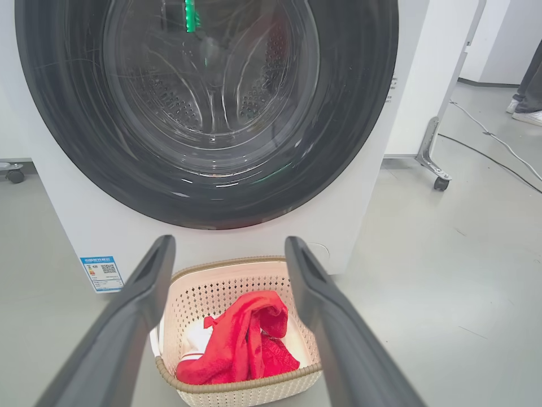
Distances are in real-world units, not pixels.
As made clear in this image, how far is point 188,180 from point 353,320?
0.392m

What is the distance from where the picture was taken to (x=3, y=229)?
0.687 meters

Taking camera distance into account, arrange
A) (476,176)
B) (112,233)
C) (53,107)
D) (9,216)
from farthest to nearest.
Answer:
(476,176), (9,216), (112,233), (53,107)

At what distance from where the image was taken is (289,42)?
1.268 feet

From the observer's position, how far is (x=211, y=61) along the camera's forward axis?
1.303 feet

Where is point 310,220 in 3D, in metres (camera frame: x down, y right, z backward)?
(0.033, 0.074, -0.551)

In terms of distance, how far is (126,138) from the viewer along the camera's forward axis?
38.5 centimetres

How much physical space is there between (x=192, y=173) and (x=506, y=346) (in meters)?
0.698

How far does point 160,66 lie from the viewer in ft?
1.256

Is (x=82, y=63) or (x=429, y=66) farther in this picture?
(x=429, y=66)

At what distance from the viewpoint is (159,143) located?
1.411 ft

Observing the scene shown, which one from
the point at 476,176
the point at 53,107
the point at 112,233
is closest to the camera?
the point at 53,107

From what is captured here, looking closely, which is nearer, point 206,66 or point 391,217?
point 206,66

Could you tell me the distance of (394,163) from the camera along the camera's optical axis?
49.87 inches

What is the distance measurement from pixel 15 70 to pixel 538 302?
1105 millimetres

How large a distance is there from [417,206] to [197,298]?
808mm

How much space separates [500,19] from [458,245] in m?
2.831

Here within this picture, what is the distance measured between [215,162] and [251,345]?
29.2 centimetres

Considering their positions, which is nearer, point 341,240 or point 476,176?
point 341,240

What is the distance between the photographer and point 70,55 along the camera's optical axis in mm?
299

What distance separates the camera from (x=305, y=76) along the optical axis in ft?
1.355

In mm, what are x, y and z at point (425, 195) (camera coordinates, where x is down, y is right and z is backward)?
(-29, 549, -1066)

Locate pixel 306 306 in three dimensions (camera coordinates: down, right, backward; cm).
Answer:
(3.0, 1.0, -8.2)
